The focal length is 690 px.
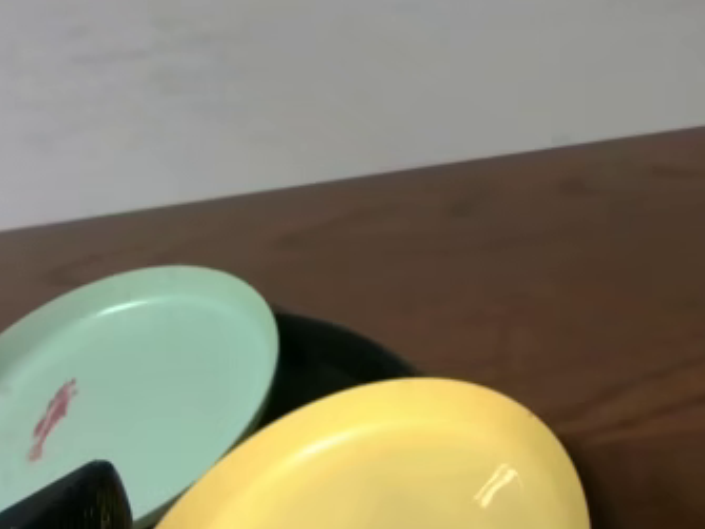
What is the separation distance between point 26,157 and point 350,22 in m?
0.315

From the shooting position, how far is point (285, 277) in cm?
51.1

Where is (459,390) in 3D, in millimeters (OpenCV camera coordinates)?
(49, 56, 303)

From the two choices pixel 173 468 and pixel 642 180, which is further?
pixel 642 180

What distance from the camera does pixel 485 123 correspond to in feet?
1.983

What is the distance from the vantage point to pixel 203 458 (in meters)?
0.347

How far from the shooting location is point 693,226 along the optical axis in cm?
45.7

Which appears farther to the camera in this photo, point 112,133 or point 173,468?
point 112,133

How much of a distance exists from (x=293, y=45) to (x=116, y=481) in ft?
1.724

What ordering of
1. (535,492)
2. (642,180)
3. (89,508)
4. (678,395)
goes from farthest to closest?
(642,180)
(678,395)
(535,492)
(89,508)

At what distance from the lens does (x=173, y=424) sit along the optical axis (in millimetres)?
375

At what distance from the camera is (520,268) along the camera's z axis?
0.457 m

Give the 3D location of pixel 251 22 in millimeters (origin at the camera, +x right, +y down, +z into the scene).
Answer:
(-80, -199, 572)

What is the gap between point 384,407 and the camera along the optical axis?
0.321 meters

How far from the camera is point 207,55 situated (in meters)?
0.589

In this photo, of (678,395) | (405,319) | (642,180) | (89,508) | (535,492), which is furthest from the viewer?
(642,180)

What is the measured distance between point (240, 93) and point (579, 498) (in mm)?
466

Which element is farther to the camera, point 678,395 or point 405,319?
point 405,319

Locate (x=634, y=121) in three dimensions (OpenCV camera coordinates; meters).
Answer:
(0.257, -0.131, 0.592)

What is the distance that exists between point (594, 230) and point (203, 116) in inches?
13.79

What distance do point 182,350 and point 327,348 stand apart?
88 mm

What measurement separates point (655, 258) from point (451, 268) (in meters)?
0.139

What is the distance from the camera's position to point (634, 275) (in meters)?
0.422
